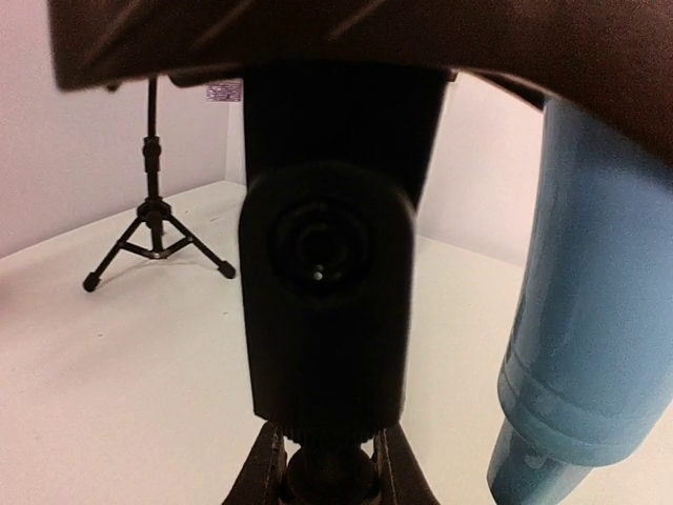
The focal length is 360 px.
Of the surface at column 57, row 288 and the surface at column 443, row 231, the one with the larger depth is the surface at column 443, row 231.
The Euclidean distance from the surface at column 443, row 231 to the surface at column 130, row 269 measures 514 mm.
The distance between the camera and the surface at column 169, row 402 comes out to 245 mm.
